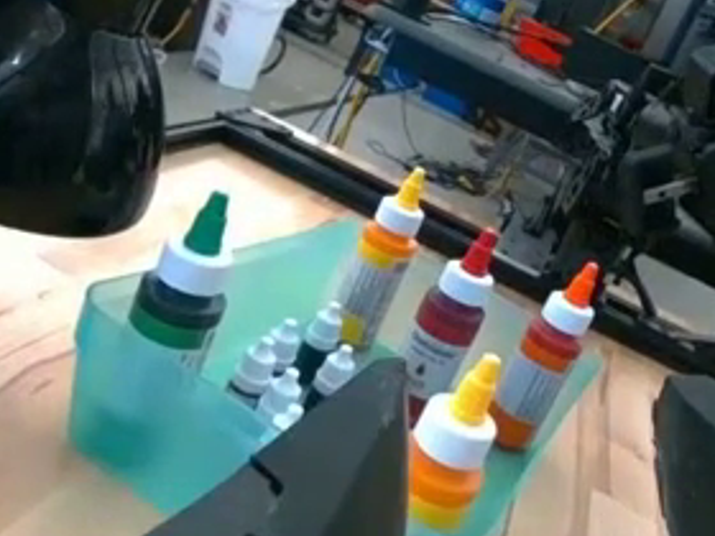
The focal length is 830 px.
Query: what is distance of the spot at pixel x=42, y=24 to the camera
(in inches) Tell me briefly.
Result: The depth of the spot at pixel x=42, y=24 is 12.9 in.
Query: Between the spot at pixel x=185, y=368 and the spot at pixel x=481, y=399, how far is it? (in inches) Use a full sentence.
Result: Taking depth into account, the spot at pixel x=481, y=399 and the spot at pixel x=185, y=368 are 4.5 in apart.
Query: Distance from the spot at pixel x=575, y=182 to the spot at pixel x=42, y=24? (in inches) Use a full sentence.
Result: Going straight from the spot at pixel x=42, y=24 to the spot at pixel x=575, y=182 covers 20.2 in.
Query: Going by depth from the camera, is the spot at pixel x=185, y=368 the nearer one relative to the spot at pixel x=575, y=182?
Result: Yes
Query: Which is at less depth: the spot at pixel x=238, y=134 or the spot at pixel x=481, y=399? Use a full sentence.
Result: Comparing the spot at pixel x=238, y=134 with the spot at pixel x=481, y=399, the nearer to the camera is the spot at pixel x=481, y=399.
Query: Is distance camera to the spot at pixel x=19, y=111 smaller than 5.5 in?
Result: No
